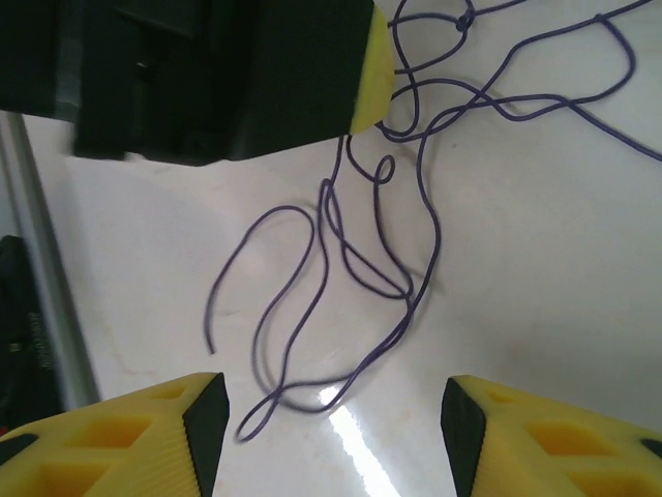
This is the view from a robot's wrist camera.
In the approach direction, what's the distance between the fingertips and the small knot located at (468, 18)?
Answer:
Approx. 0.133 m.
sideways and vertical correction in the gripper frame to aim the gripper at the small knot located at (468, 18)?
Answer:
0.058 m right, 0.083 m up.
